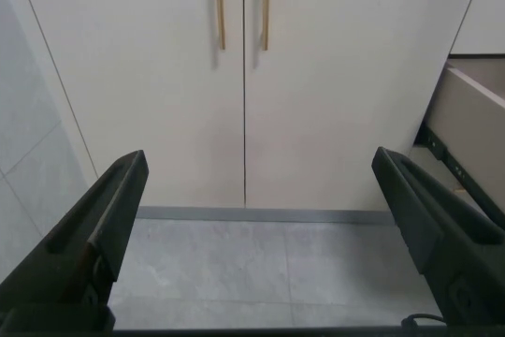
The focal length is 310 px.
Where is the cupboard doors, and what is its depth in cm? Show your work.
Position in the image: (240, 94)
Opposite edges: (70, 103), (243, 103)
Apparent size = 243 - 70 = 173 px
Actual size ≈ 36.2 cm
Distance from the camera = focal length · actual size / apparent size = 310 · 36.2 / 173 = 64.9 cm
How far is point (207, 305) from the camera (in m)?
0.758
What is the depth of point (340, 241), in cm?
87.0
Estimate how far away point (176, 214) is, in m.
0.941
